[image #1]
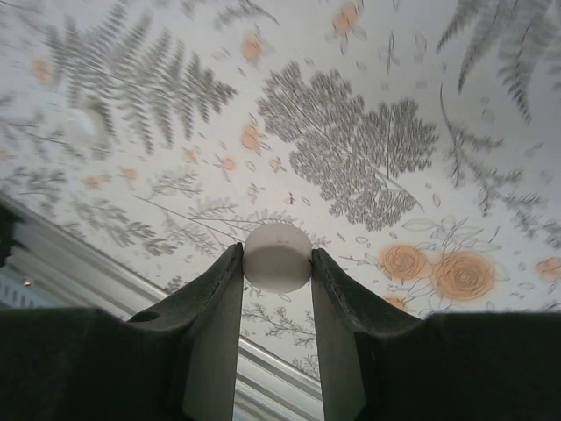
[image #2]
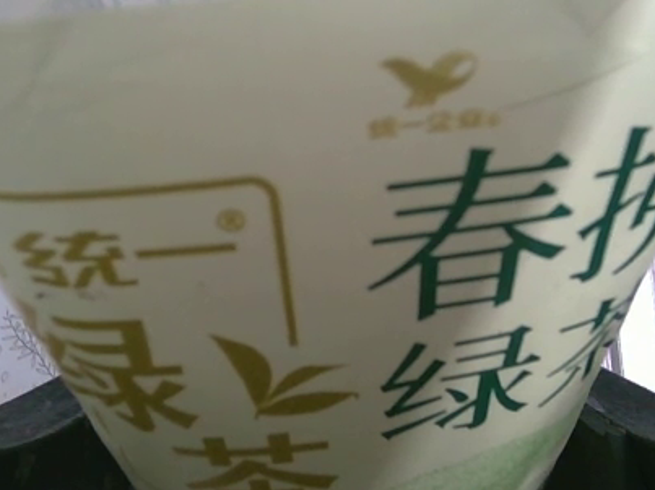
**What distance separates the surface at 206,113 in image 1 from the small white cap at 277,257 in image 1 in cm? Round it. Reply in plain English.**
The straight-line distance between the surface at 206,113 in image 1 and the small white cap at 277,257 in image 1 is 15 cm.

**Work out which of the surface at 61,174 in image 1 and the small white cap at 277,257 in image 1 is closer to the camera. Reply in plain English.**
Between the surface at 61,174 in image 1 and the small white cap at 277,257 in image 1, the one closer to the camera is the small white cap at 277,257 in image 1.

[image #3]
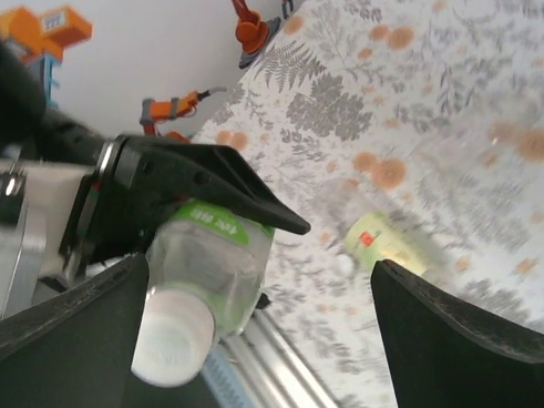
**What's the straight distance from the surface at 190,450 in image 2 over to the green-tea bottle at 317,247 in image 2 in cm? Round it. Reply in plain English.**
Measured point to point, the surface at 190,450 in image 2 and the green-tea bottle at 317,247 in image 2 are 3 cm apart.

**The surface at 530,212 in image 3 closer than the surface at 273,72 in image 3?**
Yep.

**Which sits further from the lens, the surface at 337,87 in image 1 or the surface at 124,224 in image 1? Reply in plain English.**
For the surface at 124,224 in image 1 versus the surface at 337,87 in image 1, the deeper object is the surface at 124,224 in image 1.

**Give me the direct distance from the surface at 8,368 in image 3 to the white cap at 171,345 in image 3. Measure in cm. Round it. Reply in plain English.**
The segment joining the surface at 8,368 in image 3 and the white cap at 171,345 in image 3 has a length of 9 cm.

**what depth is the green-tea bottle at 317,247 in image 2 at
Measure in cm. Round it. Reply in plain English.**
As far as I can tell, the green-tea bottle at 317,247 in image 2 is 5 cm from the camera.

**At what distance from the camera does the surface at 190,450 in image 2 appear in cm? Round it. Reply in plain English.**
The depth at the surface at 190,450 in image 2 is 7 cm.

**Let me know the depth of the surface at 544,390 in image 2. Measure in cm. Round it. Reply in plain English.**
Looking through the camera, the surface at 544,390 in image 2 is about 7 cm away.

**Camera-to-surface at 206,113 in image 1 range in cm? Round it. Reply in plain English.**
The camera is separated from the surface at 206,113 in image 1 by 25 cm.

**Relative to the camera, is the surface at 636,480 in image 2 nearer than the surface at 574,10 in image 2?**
Nope.

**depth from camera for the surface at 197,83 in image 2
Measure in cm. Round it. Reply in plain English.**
The surface at 197,83 in image 2 has a depth from the camera of 4 cm.

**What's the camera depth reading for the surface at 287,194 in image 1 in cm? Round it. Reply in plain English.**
The picture puts the surface at 287,194 in image 1 at a depth of 26 cm.

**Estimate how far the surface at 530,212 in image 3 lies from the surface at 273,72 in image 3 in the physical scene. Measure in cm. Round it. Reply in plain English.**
From the surface at 273,72 in image 3 to the surface at 530,212 in image 3 it is 47 cm.

